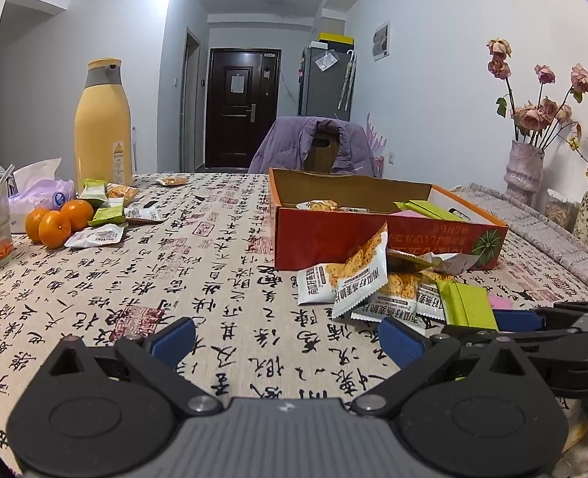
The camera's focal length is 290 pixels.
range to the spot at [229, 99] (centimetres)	422
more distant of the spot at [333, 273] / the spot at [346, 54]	spot at [346, 54]
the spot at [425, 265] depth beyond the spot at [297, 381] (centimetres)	8
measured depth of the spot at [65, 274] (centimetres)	25
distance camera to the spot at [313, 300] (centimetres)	25
